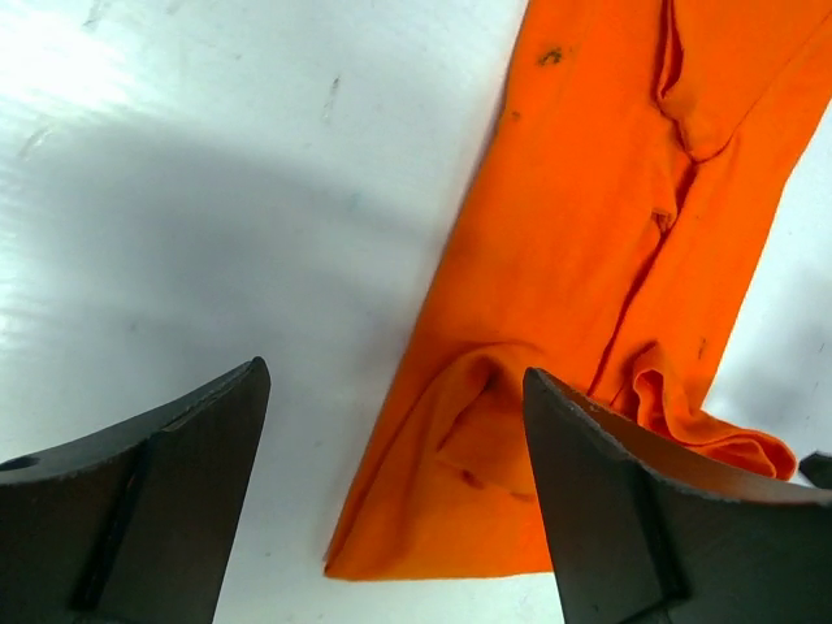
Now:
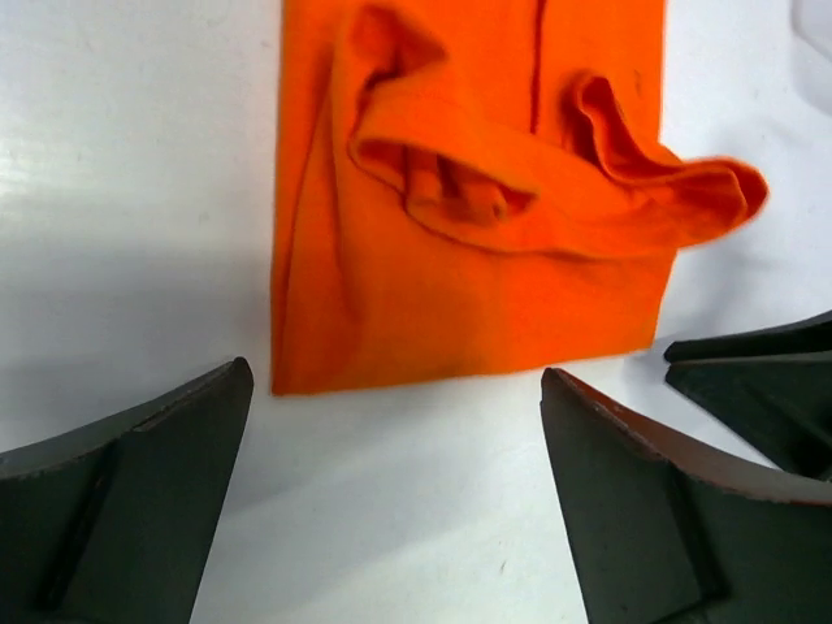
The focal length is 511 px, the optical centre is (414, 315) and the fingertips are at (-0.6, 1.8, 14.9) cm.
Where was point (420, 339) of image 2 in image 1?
[450, 553]
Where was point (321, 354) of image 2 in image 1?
[371, 558]
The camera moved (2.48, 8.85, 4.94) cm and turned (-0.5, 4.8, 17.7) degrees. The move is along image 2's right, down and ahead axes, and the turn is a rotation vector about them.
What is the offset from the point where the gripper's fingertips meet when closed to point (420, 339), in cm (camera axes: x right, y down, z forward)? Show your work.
In image 1: (450, 553)
Lens distortion: small
Corrected for the turn = (450, 553) rotated by (0.5, -4.8, -17.7) degrees = (477, 530)
Shift in y = 530 - 339 = 191 px
Pixels from centre = 530 - 315 = 215 px
Depth = (focal length * move down - pixels from centre * move ahead) / shift = (511 * 8.85 - 215 * 4.94) / 191 = (4522.35 - 1062.1) / 191 = 3460.25 / 191 = 18.1 cm
Right of the camera = (x - centre x) * depth / focal length = (420 - 414) * 18.1 / 511 = 0.2 cm
Down from the camera = (y - centre y) * depth / focal length = (339 - 315) * 18.1 / 511 = 0.9 cm
Offset = (right, down, depth) - fingertips = (0.2, 0.9, 18.1) - (-0.6, 1.8, 14.9) = (0.8, -0.9, 3.2) cm
Between the fingers? no
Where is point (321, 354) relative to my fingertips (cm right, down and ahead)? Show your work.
In image 1: (371, 558)
Lens distortion: small
Corrected for the turn = (371, 558) rotated by (0.5, -4.8, -17.7) degrees = (404, 562)
Shift in y = 562 - 354 = 208 px
Pixels from centre = 562 - 315 = 247 px
Depth = (focal length * move down - pixels from centre * move ahead) / shift = (511 * 8.85 - 247 * 4.94) / 208 = (4522.35 - 1220.18) / 208 = 3302.17 / 208 = 15.9 cm
Right of the camera = (x - centre x) * depth / focal length = (321 - 414) * 15.9 / 511 = -2.9 cm
Down from the camera = (y - centre y) * depth / focal length = (354 - 315) * 15.9 / 511 = 1.2 cm
Offset = (right, down, depth) - fingertips = (-2.9, 1.2, 15.9) - (-0.6, 1.8, 14.9) = (-2.3, -0.6, 1.0) cm
Between the fingers? maybe
